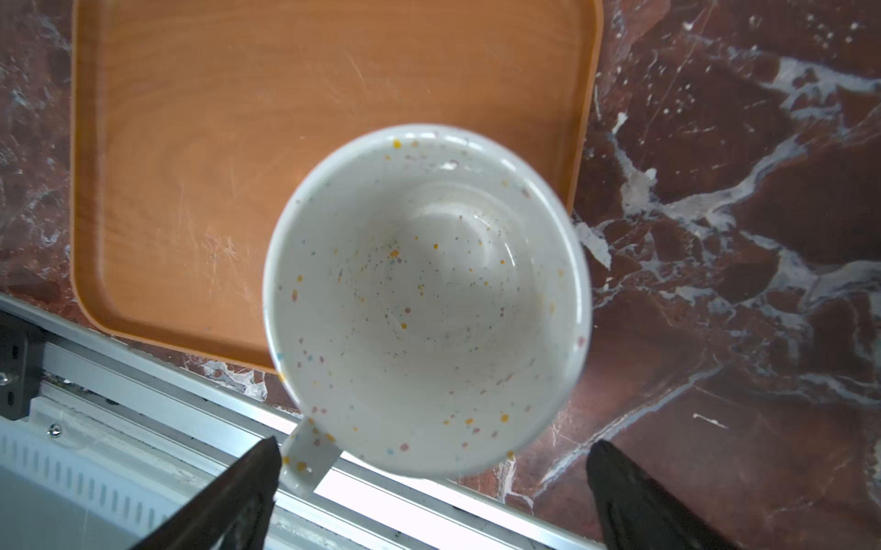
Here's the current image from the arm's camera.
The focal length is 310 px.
Along the approach direction, how far must the gripper still advance to reach the handle?
=> 6 millimeters along the approach axis.
teleop check: sideways distance from claw to the handle?
=> I'd say 38 millimeters to the left.
Based on the wrist camera, what up or down move of the end effector aligns it with the speckled white cup?
=> 7 millimeters up in the tool frame.
Which way is the speckled white cup from the fingertips, left or right, and how far?
=> Best guess: 1 millimeter to the right.
How much further along its pointing direction must the tool tip go to reach the level of the speckled white cup?
=> Something like 87 millimeters.
